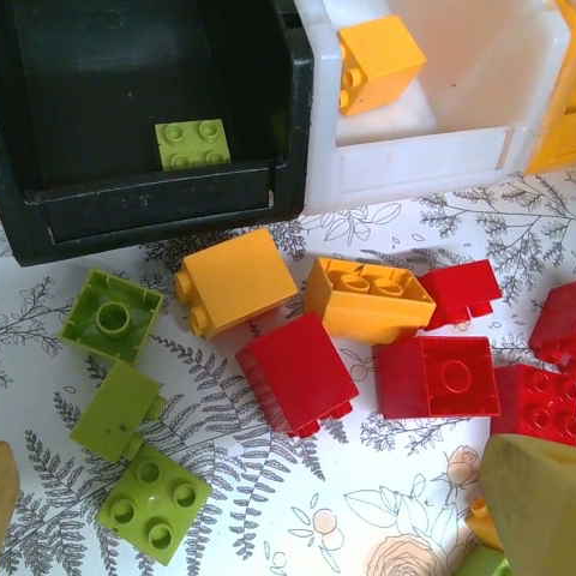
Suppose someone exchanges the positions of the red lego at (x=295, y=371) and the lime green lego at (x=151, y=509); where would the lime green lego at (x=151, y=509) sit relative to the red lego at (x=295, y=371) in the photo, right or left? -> Right.
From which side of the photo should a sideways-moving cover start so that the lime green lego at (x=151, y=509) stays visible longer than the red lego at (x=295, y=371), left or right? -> Right.
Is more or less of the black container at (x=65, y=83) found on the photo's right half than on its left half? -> Less.
